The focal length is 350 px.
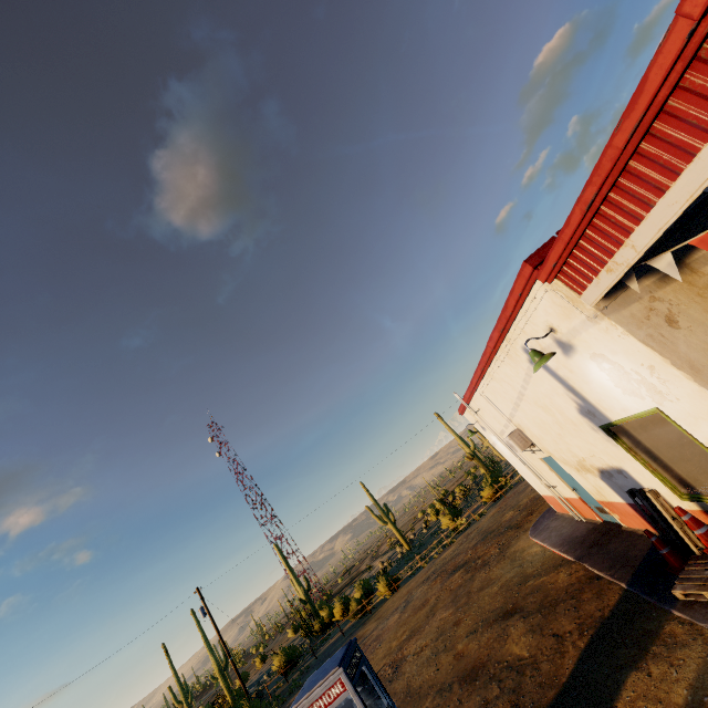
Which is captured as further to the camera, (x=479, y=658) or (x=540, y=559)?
(x=540, y=559)

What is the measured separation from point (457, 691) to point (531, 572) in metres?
4.05

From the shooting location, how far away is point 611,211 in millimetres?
3490

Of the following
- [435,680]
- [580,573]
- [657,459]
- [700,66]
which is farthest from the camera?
[435,680]

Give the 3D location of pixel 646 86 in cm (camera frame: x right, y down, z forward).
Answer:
(208, -190, 252)

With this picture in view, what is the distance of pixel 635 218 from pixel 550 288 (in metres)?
1.67

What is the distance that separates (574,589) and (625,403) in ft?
18.0

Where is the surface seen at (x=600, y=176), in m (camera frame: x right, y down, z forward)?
(2.24, -1.62, 3.23)

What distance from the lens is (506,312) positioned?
623 centimetres

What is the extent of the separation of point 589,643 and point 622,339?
566cm

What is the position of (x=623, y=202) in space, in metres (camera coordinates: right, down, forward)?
(2.54, -1.42, 3.33)

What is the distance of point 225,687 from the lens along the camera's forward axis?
3055 cm

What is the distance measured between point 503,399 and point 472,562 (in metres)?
10.3

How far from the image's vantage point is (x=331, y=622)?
33.5 metres

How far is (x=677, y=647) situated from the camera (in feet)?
16.2

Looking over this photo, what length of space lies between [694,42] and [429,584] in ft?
69.8

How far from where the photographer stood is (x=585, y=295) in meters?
4.51

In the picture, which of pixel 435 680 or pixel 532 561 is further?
pixel 532 561

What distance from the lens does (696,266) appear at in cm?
449

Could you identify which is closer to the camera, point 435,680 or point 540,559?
point 435,680

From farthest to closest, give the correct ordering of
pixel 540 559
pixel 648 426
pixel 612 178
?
pixel 540 559, pixel 648 426, pixel 612 178

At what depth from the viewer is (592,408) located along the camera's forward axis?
6223mm

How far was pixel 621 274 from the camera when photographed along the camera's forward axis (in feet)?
12.7
